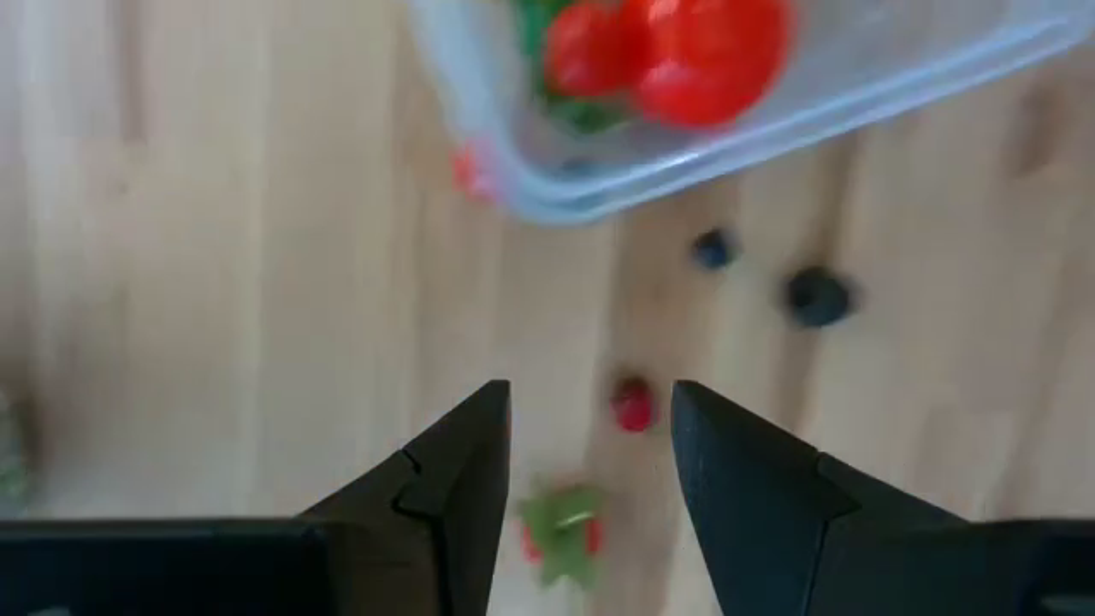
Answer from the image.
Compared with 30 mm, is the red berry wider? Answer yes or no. No
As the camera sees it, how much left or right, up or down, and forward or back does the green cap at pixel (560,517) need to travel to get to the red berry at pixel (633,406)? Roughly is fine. Right by 28 mm; up by 50 mm; back by 21 mm
